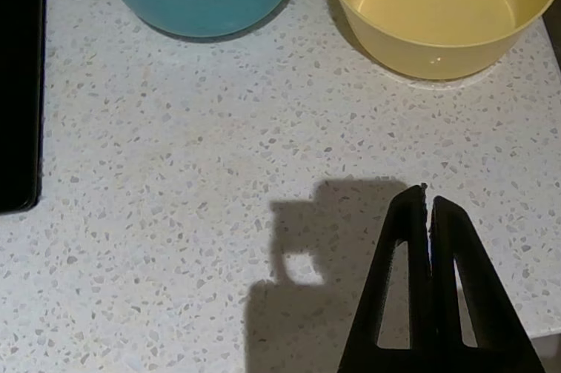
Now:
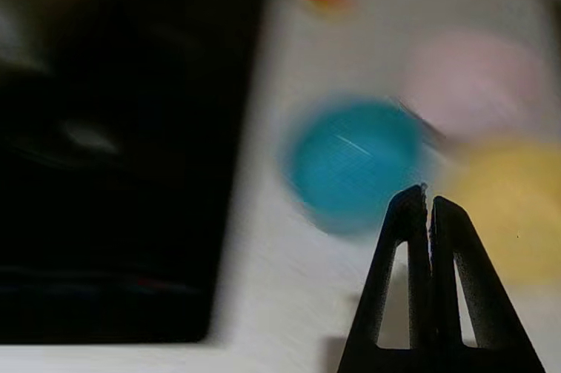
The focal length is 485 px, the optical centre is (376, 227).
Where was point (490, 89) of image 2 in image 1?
out of view
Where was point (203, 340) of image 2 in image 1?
[19, 207]
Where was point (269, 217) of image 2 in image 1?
[92, 28]
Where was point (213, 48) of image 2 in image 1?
out of view
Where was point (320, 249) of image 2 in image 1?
[173, 62]
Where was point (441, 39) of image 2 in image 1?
out of view
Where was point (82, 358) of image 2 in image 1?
out of view
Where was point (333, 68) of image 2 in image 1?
out of view
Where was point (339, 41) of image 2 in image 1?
out of view
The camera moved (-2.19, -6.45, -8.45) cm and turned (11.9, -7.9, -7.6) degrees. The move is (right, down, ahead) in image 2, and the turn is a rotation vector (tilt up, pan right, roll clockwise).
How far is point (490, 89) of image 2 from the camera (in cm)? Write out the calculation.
Match in image 1: out of view, so can't triangulate
Estimated depth ≈ 45.2 cm
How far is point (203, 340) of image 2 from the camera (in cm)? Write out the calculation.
Match in image 1: (19, 207)
Lens distortion: small
Without the rotation = (19, 207) rotated by (-11.9, 7.9, 7.6) degrees = (111, 266)
Disparity in x = 111 - 203 = -92 px
Pixels from centre = 111 - 376 = -265 px
Depth = (focal length × move right - pixels from centre × move ahead) / disparity = (485 × (-2.19) - (-265) × (-8.45)) / (-92) = (-1062.15 - 2239.25) / (-92) = -3301.4 / (-92) = 35.9 cm
